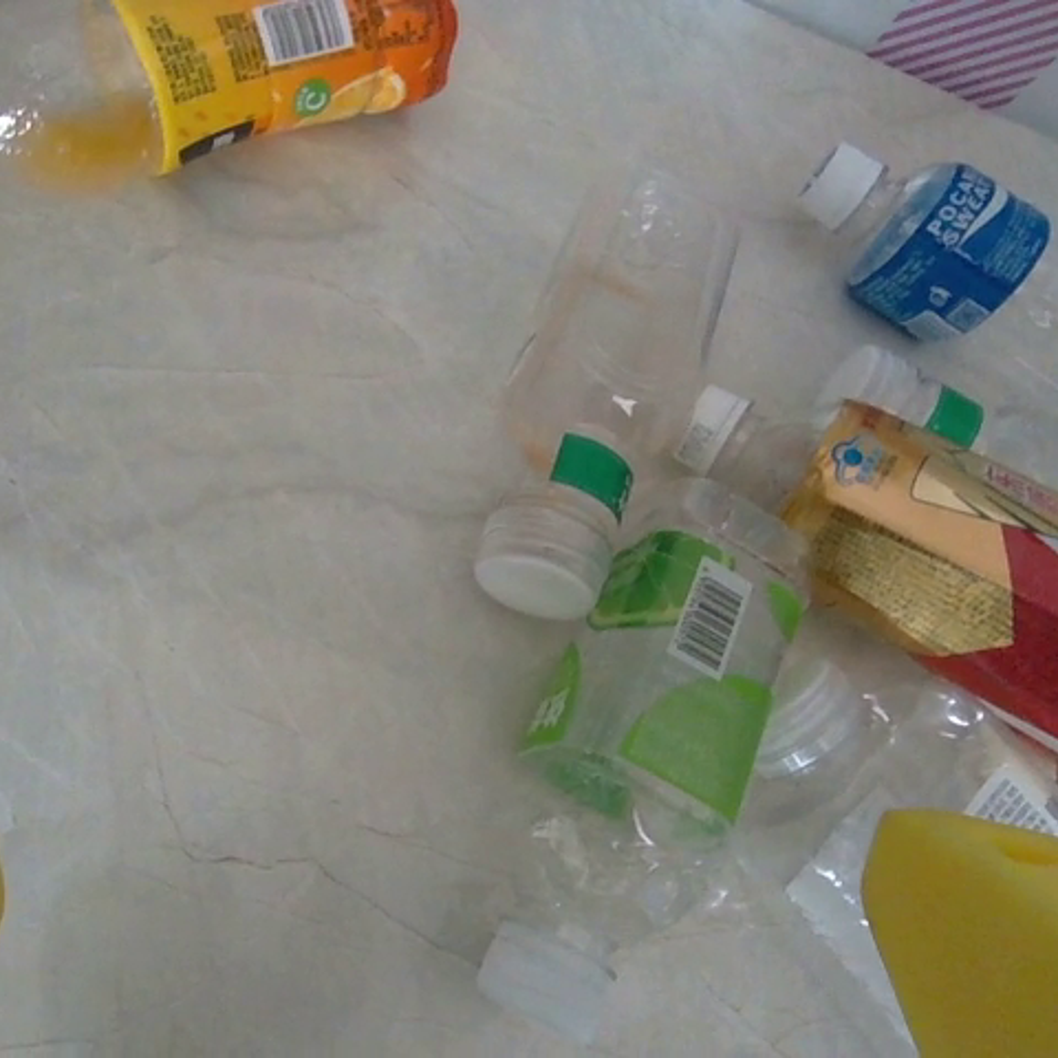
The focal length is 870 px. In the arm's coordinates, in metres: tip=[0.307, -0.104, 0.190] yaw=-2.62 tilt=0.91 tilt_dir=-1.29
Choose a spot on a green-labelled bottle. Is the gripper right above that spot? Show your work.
Green-labelled bottle: pixel (668, 682)
Going straight down, the gripper lands at: (252, 896)
Offset right in the picture ~ 0.102 m
Offset up in the picture ~ 0.052 m
Picture right, in the arm's axes = (cos(yaw), sin(yaw)) = (cos(-2.62), sin(-2.62)) = (-0.867, -0.498)
Picture up, in the arm's axes = (-sin(yaw), cos(yaw)) = (0.498, -0.867)
Move = offset right * picture right + offset up * picture up = 0.102 * (-0.867, -0.498) + 0.052 * (0.498, -0.867) = (-0.063, -0.096) m
Goal = tip + move = (0.307, -0.104) + (-0.063, -0.096) = (0.244, -0.200) m
Length of the move = sqrt((-0.063)**2 + (-0.096)**2) = 0.115 m
Lined up (within 0.02 m)? 0.115 >= 0.02, so no
